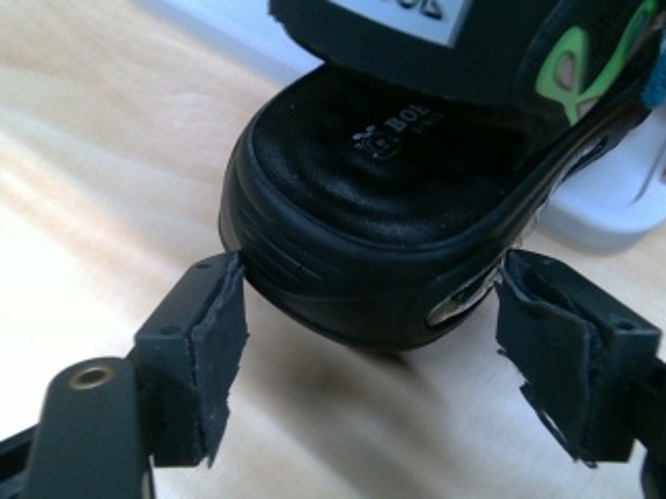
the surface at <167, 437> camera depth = 6.7cm.
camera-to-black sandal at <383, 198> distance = 8.2cm.
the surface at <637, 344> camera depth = 6.3cm.
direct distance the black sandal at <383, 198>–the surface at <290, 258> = 2.0cm.
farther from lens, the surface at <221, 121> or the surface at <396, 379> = The surface at <221, 121>.
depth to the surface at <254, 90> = 17.6cm.
